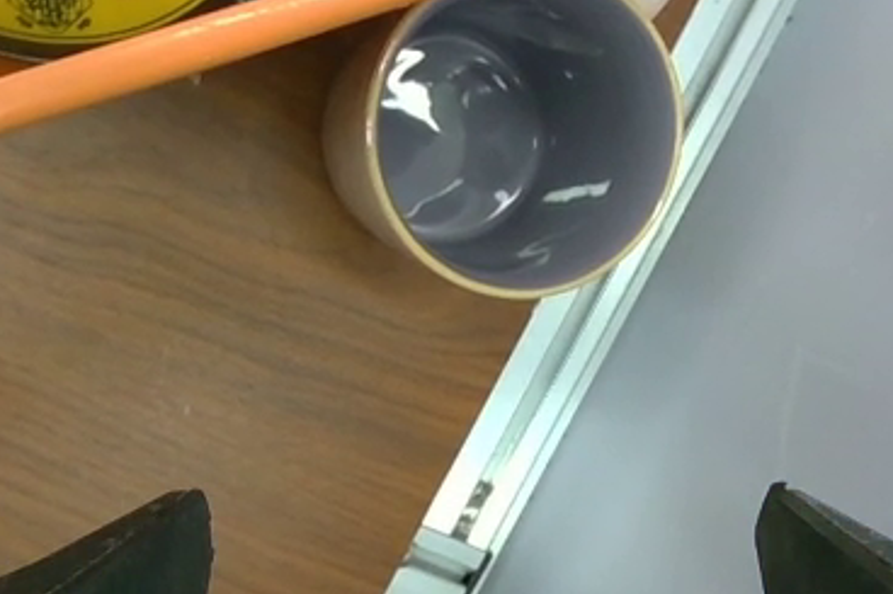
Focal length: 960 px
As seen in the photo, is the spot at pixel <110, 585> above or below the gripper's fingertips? below
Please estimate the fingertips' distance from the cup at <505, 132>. 23.1 cm
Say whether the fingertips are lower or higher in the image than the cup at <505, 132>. lower
